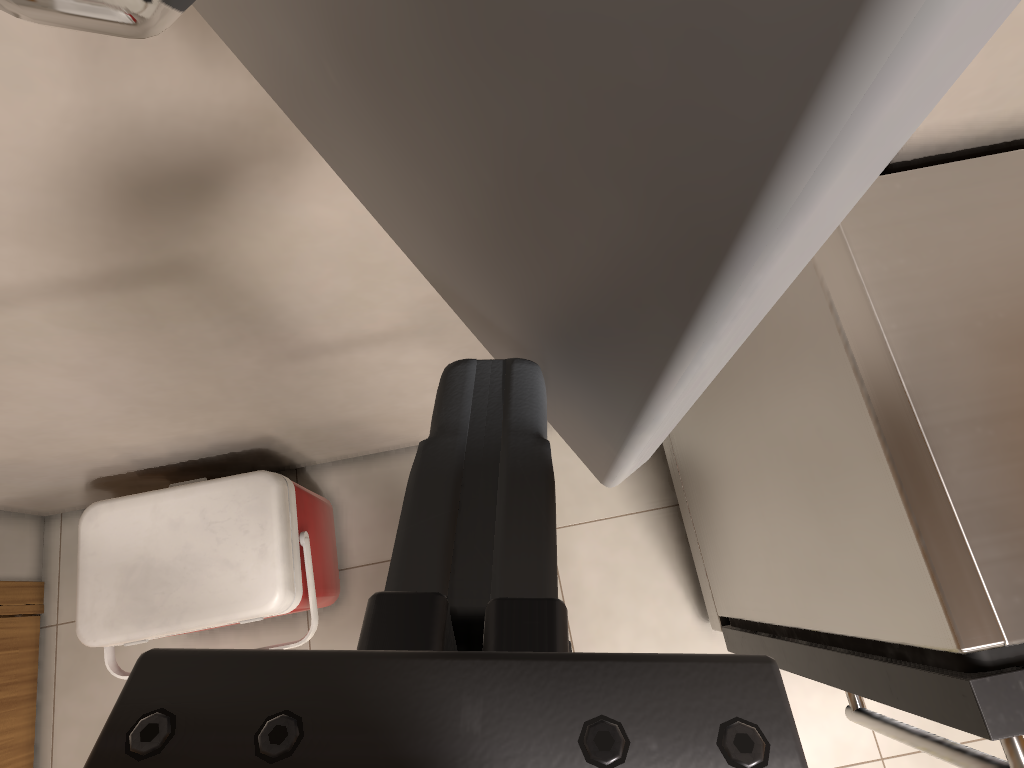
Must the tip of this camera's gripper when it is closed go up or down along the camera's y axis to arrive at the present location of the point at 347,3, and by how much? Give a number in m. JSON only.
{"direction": "up", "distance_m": 0.051}

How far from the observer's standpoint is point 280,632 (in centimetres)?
138.6

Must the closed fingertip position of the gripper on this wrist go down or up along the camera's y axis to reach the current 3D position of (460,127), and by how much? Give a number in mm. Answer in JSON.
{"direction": "up", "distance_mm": 33}

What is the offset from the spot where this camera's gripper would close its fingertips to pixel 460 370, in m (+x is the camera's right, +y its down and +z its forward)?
(-0.006, -0.004, -0.009)

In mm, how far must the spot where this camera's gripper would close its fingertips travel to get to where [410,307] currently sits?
710

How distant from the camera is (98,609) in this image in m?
1.090

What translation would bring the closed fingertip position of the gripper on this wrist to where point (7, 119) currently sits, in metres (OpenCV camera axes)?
(-0.347, -0.185, 0.309)

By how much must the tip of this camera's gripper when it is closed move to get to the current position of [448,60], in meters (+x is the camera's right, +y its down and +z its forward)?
(-0.003, -0.036, -0.062)

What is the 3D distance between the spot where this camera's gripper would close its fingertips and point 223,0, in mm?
122

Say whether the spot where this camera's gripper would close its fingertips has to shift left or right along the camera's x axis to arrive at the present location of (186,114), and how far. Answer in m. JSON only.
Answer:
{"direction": "left", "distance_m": 0.235}

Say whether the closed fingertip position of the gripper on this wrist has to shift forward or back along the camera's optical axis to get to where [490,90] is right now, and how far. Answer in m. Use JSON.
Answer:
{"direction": "back", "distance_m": 0.065}

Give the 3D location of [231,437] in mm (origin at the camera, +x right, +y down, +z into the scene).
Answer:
(-527, 101, 1191)

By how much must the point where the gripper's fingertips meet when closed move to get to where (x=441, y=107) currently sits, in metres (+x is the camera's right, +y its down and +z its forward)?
(-0.005, -0.036, -0.051)

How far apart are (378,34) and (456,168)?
1.9 centimetres

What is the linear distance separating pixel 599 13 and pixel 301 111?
147mm

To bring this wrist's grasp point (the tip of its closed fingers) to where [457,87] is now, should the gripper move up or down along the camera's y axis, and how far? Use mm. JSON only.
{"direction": "up", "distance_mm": 35}

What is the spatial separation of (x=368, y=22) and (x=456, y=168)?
21 mm

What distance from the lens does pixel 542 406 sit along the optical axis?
115mm

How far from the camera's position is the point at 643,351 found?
3.01 inches

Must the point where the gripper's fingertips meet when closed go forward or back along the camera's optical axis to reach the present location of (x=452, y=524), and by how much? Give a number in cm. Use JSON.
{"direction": "back", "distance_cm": 3.8}
